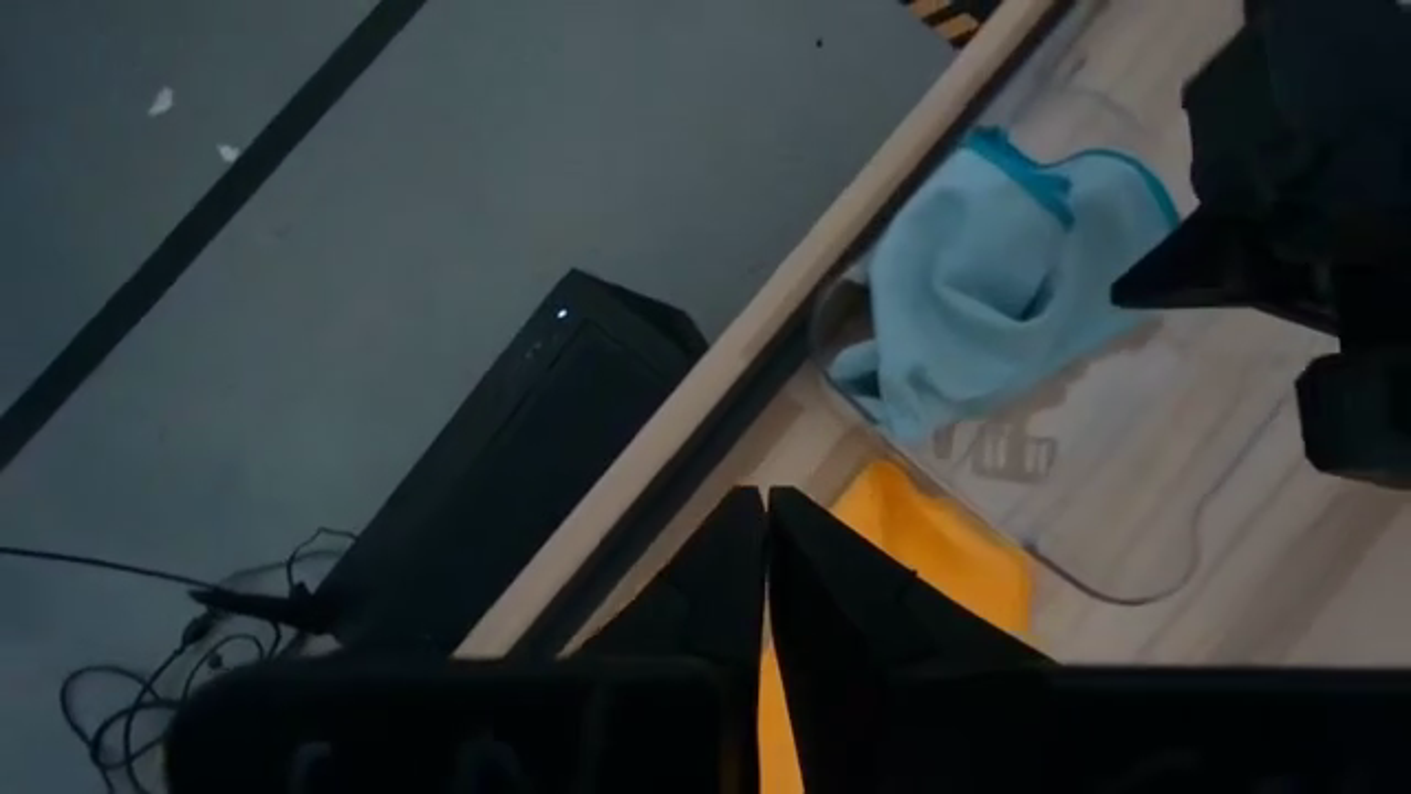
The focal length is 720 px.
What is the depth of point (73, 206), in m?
1.286
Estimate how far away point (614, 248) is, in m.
1.259
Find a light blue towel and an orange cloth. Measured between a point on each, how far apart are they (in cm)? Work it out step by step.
Light blue towel: pixel (1017, 234), depth: about 32.4 cm
Orange cloth: pixel (913, 526), depth: about 35.4 cm
Offset across the image: about 14.3 cm
Depth offset = 35.4 - 32.4 = 3.0 cm
Straight-line distance = sqrt(offset across the image^2 + depth offset^2) = sqrt(14.3^2 + 3.0^2) = 14.6 cm
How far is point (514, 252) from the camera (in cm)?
126.4
